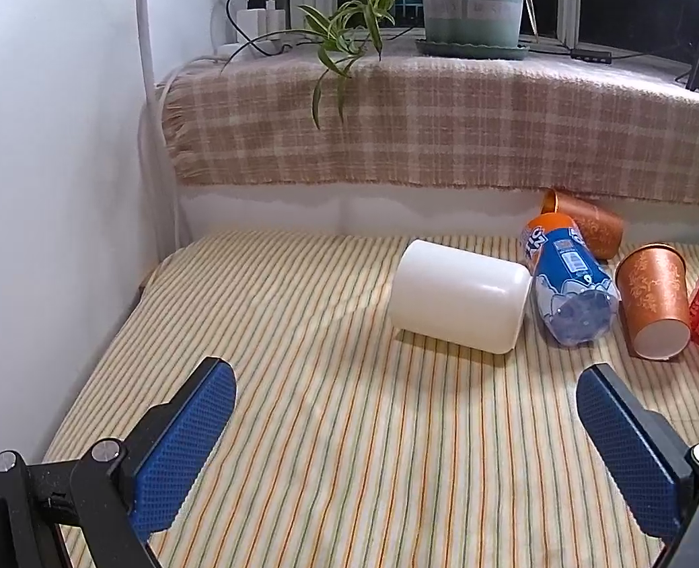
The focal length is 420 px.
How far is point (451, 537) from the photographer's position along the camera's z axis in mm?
197

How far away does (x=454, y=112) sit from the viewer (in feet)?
1.245

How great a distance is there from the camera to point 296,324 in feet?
1.177

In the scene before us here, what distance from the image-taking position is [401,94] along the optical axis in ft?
1.247

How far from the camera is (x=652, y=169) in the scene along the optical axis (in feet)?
1.186

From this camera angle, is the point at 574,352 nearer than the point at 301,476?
No

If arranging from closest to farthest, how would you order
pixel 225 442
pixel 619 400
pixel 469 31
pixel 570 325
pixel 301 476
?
pixel 619 400 < pixel 301 476 < pixel 225 442 < pixel 570 325 < pixel 469 31

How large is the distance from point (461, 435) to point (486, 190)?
10.77 inches

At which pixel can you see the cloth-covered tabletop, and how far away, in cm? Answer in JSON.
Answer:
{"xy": [334, 462], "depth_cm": 24.8}

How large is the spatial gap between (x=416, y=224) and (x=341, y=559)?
360 millimetres

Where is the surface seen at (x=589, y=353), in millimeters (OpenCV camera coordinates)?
(193, 61, 295)

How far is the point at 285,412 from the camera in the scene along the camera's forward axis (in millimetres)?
282

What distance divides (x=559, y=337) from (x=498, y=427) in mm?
95

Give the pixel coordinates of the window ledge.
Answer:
(468, 125)

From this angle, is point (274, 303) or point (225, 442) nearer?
point (225, 442)

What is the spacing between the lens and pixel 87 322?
0.377 metres

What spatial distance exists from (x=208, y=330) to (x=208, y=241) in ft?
0.561

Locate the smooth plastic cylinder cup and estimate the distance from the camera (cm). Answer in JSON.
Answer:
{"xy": [458, 297], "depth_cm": 28.5}

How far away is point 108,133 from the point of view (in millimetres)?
377

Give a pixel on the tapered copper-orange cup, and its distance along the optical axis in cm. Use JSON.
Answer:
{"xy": [656, 293], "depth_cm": 26.4}

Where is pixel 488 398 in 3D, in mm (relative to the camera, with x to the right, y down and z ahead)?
(96, 83, 276)
